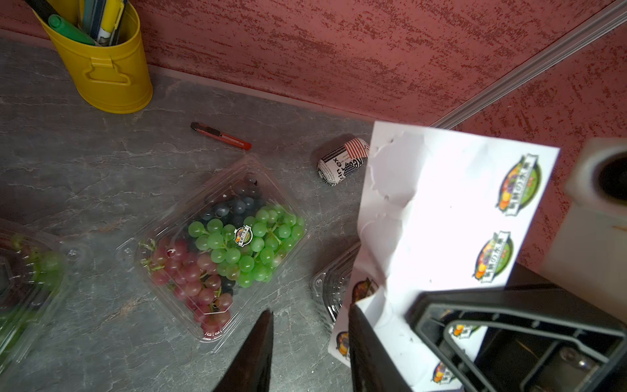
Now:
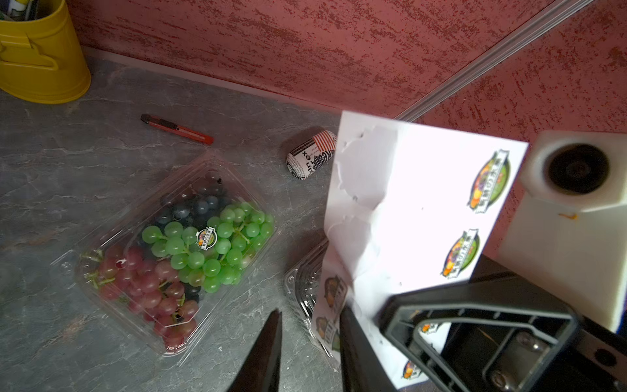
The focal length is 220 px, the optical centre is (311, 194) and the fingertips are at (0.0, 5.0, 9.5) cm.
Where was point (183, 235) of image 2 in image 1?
[222, 232]
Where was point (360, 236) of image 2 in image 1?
[392, 233]
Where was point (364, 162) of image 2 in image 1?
[394, 164]
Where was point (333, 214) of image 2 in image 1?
[366, 213]
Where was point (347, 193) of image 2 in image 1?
[379, 193]
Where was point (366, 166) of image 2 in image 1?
[397, 167]
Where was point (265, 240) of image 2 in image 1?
[296, 242]
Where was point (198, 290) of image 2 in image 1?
[233, 285]
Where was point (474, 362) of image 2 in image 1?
[511, 375]
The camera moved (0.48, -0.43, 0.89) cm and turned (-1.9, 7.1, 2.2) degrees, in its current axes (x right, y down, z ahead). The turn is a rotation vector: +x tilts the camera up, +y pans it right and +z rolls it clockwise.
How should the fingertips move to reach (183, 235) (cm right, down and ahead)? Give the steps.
In image 1: (222, 232)
Lens distortion: small
Corrected for the turn = (222, 232) rotated by (1.9, -7.1, -2.2) degrees = (191, 231)
Disparity in x = 191 − 183 = 8 px, too small to triangulate
Depth ≈ 25.9 cm
Right of the camera ≈ -15.1 cm
Down from the camera ≈ 4.5 cm
Offset = (right, down, depth) − fingertips = (-15.1, 4.5, 25.9) − (0.0, 5.0, 9.5) = (-15.1, -0.5, 16.4) cm
Between the fingers? no
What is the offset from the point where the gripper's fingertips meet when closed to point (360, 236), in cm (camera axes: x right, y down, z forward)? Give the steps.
In image 1: (392, 233)
Lens distortion: small
Corrected for the turn = (392, 233) rotated by (1.9, -7.1, -2.2) degrees = (363, 222)
Disparity in y = 222 − 236 = -14 px
Pixels from centre = 222 − 194 = 28 px
Depth = (focal length × move down − pixels from centre × move ahead) ÷ disparity = (220 × (-0.43) − 28 × 0.89) ÷ (-14) = (-94.6 − 24.92) ÷ (-14) = -119.52 ÷ (-14) = 8.5 cm
Right of the camera = (x − centre x) × depth ÷ focal length = (360 − 311) × 8.5 ÷ 220 = 1.9 cm
Down from the camera = (y − centre y) × depth ÷ focal length = (236 − 194) × 8.5 ÷ 220 = 1.6 cm
Offset = (right, down, depth) − fingertips = (1.9, 1.6, 8.5) − (0.0, 5.0, 9.5) = (1.9, -3.4, -1.0) cm
Between the fingers? no
